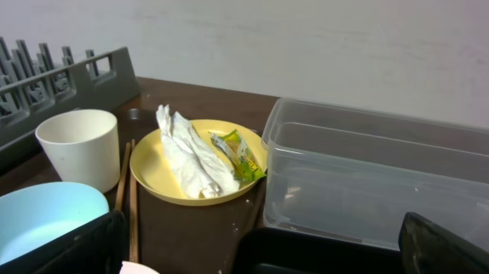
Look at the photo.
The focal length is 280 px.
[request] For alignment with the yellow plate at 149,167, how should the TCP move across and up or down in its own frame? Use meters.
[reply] left 0.15 m, down 0.12 m
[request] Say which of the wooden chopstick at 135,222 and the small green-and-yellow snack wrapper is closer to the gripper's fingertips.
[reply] the wooden chopstick
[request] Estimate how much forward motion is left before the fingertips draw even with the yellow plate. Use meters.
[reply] 0.25 m
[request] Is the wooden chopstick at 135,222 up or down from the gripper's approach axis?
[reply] down
